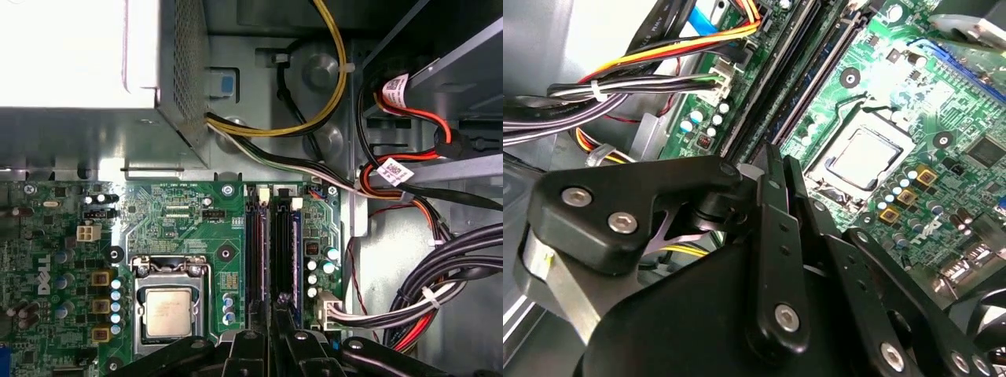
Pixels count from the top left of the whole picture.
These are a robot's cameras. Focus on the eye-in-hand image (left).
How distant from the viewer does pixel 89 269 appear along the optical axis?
209 mm

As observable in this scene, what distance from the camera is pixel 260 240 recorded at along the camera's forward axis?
208 millimetres

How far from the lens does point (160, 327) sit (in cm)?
20.5

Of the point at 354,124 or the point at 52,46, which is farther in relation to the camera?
the point at 354,124

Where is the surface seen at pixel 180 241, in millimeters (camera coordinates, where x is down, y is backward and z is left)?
(34, -213, 49)

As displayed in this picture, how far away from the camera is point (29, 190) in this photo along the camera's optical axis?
20.6 centimetres

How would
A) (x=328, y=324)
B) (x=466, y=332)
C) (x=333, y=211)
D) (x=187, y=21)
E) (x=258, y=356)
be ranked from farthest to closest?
(x=466, y=332), (x=333, y=211), (x=328, y=324), (x=187, y=21), (x=258, y=356)

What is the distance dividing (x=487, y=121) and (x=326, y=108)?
0.140 meters

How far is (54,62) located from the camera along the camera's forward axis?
0.072m

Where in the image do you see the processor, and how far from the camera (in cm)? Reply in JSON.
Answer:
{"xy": [168, 311], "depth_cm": 20.6}

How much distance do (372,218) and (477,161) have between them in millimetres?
131

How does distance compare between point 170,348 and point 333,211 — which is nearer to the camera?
point 170,348

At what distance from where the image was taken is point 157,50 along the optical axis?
0.075 meters

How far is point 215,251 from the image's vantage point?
215mm

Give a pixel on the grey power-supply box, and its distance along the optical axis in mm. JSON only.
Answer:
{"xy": [78, 55], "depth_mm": 73}

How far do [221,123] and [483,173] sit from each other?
142 mm

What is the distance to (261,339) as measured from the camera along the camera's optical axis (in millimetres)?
108

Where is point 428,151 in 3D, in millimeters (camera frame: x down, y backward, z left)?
(-21, -163, -93)

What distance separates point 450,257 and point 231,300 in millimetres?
133
